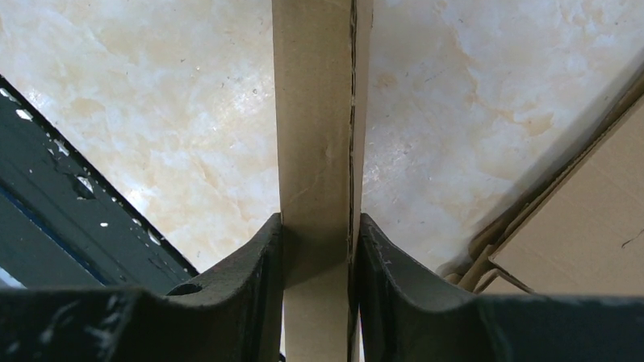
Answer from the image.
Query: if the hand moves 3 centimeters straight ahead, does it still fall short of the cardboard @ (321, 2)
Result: No.
